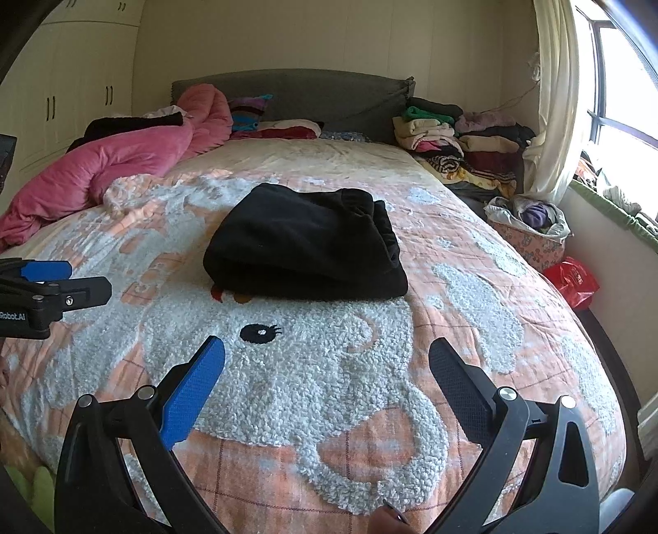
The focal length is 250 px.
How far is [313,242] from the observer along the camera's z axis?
0.773ft

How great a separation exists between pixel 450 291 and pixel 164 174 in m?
0.846

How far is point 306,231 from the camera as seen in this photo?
245 mm

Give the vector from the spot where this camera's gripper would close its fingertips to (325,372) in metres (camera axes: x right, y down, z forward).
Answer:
(-0.002, 0.038, 0.044)

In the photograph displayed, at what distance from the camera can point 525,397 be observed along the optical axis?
0.150 metres

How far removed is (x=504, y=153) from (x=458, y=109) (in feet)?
1.437

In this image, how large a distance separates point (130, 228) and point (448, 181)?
1589mm

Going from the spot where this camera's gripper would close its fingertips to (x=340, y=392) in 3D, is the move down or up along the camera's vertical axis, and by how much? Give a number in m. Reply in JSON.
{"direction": "down", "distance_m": 0.049}

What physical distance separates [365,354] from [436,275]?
163 millimetres

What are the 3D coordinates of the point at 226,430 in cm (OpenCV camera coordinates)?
(-6.4, 10.3, 12.9)

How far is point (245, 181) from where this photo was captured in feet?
1.901

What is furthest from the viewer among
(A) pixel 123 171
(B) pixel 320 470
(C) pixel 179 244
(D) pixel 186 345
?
(A) pixel 123 171

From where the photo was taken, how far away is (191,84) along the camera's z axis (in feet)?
5.169

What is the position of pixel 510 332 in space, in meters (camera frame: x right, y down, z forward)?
(0.199, 0.067, 0.215)

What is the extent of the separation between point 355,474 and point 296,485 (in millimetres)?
35

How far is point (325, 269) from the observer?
22.5cm

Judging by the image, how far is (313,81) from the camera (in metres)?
1.607

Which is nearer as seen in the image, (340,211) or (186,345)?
(186,345)

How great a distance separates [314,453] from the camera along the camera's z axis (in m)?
0.125

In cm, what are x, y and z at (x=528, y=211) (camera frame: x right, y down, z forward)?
(112.5, -32.5, 104.8)

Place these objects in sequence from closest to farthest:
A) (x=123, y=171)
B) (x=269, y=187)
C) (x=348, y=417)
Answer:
(x=348, y=417)
(x=269, y=187)
(x=123, y=171)

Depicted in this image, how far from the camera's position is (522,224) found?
1.027 meters

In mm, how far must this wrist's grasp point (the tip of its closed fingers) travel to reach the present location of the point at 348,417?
65

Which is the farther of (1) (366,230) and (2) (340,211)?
(2) (340,211)

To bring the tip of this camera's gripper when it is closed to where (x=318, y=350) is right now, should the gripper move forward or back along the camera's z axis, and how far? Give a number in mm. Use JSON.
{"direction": "forward", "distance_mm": 59}

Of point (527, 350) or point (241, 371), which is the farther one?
point (527, 350)

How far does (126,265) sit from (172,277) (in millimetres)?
89
